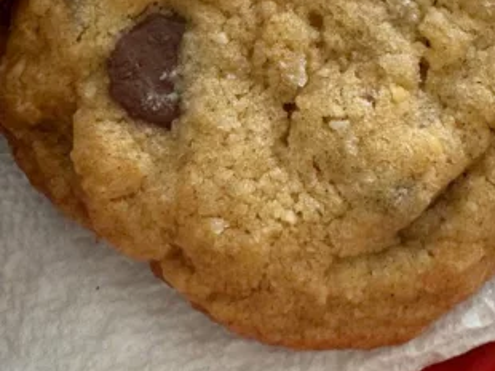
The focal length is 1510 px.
d(the spot at pixel (390, 55), the chocolate chip seen at (149, 69)): 3.2 cm
the chocolate chip seen at (149, 69) observed depth: 19.7 cm
sensor-to-spot at pixel (412, 285) distance: 19.7 cm
estimated 3D distance, the spot at pixel (139, 40) to the spot at pixel (444, 264): 4.9 cm
depth to the spot at pixel (444, 264): 19.6 cm
